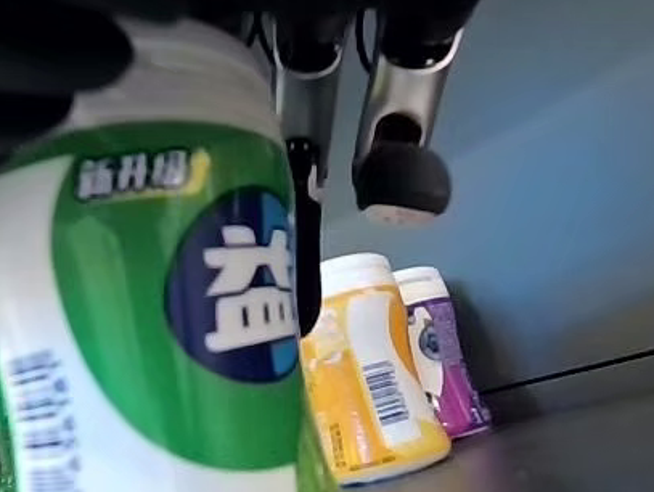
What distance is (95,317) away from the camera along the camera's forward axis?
66 mm

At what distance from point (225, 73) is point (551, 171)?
1.078 ft

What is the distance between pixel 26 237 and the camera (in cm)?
6.6

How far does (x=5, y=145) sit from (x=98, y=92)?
15 millimetres

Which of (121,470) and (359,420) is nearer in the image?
(121,470)

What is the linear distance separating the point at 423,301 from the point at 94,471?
272 millimetres

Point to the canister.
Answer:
(166, 389)

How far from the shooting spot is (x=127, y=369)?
0.067 metres

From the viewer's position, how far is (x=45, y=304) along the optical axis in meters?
0.066

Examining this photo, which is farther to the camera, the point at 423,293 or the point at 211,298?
the point at 423,293

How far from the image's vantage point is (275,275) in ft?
0.261

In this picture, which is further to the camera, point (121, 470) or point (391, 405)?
point (391, 405)

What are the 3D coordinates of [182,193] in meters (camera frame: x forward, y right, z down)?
(0.071, -0.021, -0.008)

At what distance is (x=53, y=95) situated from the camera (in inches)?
2.24

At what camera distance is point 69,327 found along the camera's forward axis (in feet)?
0.216

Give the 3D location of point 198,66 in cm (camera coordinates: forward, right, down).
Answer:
(7.5, -1.9, -2.7)

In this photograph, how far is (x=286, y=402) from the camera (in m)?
0.079

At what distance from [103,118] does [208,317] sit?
3.1 centimetres
